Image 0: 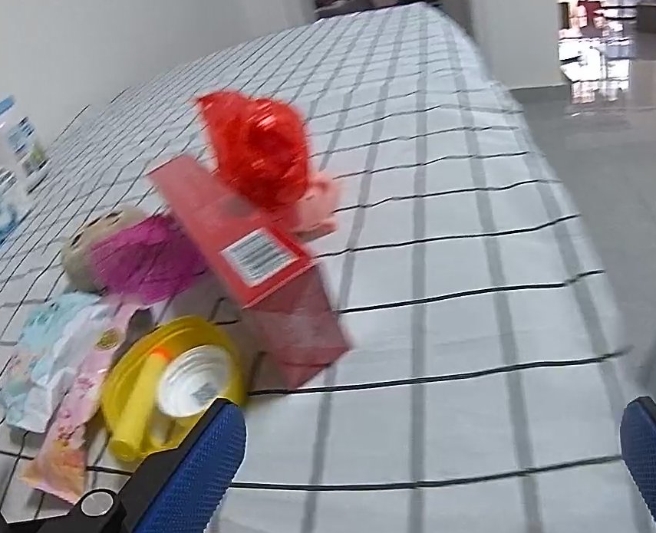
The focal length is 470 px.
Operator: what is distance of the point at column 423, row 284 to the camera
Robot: Roughly 22.8 centimetres.
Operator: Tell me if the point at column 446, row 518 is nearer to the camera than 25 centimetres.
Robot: Yes.
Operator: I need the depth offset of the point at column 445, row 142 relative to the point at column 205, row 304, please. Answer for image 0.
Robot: Roughly 7.0 centimetres.
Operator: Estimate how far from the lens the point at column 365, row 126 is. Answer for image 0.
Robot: Roughly 40.6 centimetres.
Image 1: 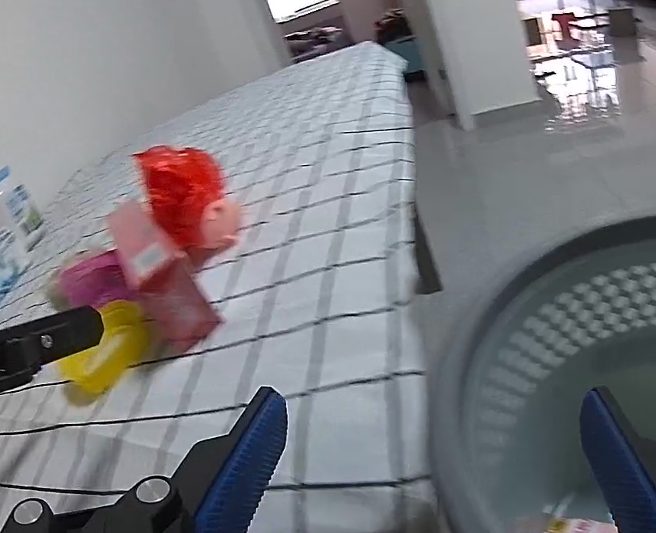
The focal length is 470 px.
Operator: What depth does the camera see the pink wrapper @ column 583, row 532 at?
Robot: Roughly 27.0 centimetres.
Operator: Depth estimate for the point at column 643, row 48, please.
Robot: Roughly 259.8 centimetres.
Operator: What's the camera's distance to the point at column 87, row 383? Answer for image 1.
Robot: Roughly 27.1 centimetres.
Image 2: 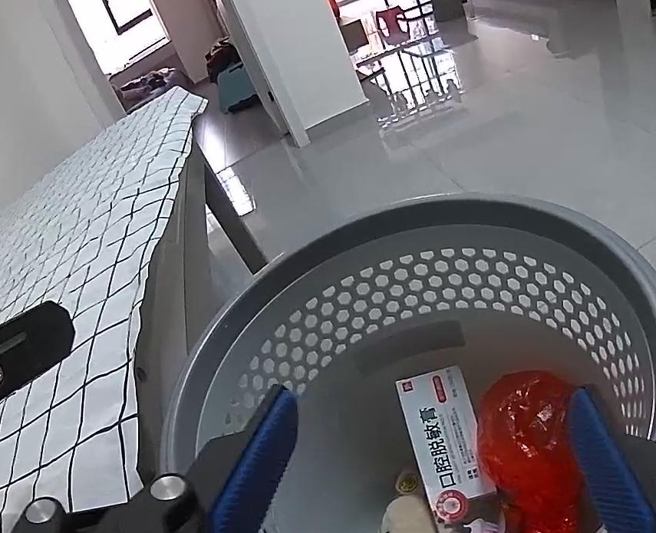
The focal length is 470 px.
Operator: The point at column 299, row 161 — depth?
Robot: Roughly 230.4 centimetres.
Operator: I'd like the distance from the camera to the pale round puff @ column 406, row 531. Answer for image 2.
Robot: Roughly 31.8 centimetres.
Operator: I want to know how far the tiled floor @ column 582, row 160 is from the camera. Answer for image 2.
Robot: Roughly 142.5 centimetres.
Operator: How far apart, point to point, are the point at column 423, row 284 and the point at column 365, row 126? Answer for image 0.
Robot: Roughly 22.2 centimetres.
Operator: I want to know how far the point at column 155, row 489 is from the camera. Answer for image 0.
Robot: Roughly 7.8 centimetres.
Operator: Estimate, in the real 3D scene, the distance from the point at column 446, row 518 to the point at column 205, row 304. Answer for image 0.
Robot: Roughly 18.3 centimetres.
